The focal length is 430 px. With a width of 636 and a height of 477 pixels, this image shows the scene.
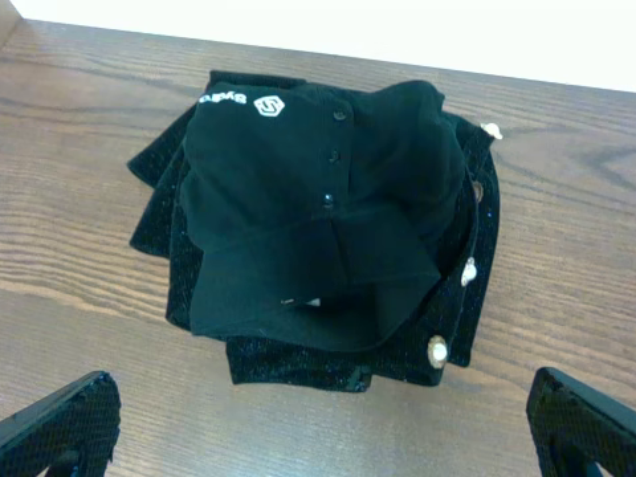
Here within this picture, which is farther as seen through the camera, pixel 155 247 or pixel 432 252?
pixel 155 247

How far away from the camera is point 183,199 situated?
1.182 ft

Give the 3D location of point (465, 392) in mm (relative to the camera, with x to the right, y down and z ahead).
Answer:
(123, 129, 359)

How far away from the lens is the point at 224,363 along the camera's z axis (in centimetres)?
37.7

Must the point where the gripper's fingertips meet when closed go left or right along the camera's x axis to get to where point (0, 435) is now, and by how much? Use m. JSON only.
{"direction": "left", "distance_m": 0.049}

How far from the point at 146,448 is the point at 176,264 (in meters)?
0.154

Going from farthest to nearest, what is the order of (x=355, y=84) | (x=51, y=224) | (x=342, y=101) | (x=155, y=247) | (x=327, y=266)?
(x=355, y=84), (x=51, y=224), (x=155, y=247), (x=342, y=101), (x=327, y=266)

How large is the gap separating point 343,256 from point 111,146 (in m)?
0.315

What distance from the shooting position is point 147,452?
350mm

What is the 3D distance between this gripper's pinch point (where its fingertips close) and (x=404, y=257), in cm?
24.5

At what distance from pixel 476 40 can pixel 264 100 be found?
0.259 meters

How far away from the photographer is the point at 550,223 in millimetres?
418

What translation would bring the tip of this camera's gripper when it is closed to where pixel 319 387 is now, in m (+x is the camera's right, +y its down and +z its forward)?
(0.003, 0.085, 0.247)

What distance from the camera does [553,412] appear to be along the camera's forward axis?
85 mm

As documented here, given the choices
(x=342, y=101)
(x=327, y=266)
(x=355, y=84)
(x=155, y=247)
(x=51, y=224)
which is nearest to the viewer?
(x=327, y=266)

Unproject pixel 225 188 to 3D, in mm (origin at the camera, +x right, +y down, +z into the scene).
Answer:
(-73, -39, 340)

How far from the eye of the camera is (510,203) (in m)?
0.429

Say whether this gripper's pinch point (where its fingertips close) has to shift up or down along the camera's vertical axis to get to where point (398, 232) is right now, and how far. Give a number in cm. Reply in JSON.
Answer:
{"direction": "up", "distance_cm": 3.8}

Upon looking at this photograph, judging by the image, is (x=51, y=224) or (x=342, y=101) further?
(x=51, y=224)

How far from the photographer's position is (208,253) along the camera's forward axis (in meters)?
0.337

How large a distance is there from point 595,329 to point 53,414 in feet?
1.380

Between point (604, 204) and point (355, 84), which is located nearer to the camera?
point (604, 204)

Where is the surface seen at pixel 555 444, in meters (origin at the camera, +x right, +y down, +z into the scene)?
(0.047, 0.040, 0.084)

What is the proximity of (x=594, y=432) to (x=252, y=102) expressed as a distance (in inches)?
12.94

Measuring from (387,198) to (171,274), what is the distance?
19.5 cm

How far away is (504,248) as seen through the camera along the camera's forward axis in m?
0.410

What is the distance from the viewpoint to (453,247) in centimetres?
34.7
